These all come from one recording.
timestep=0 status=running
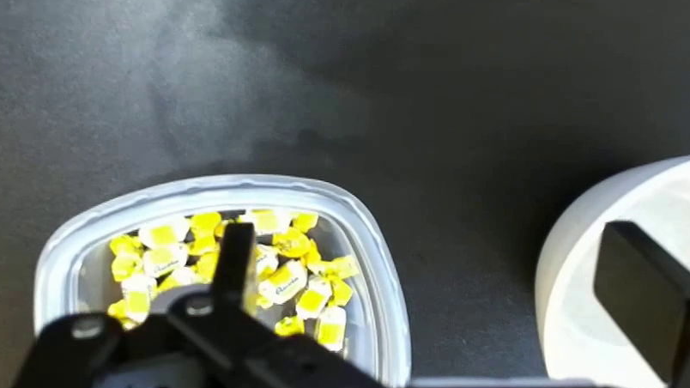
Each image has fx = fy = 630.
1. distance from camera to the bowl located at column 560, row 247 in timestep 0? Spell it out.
Thirty centimetres
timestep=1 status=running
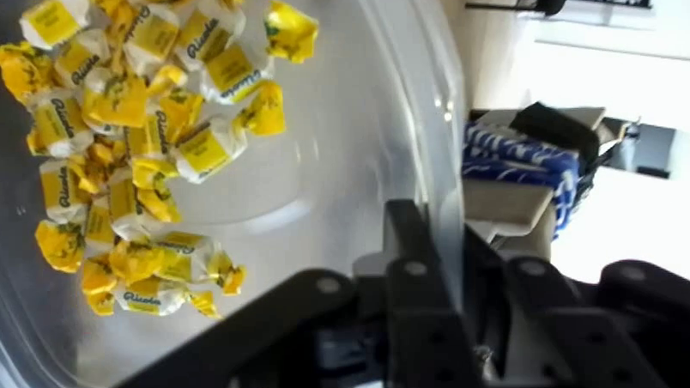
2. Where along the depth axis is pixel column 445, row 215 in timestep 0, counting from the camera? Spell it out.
Thirty-five centimetres
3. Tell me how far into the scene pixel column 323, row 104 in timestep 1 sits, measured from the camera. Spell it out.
Twenty-two centimetres
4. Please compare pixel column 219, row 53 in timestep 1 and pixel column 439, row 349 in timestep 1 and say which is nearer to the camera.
Pixel column 439, row 349 in timestep 1
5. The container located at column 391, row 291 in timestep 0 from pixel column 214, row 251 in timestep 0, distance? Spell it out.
Ten centimetres
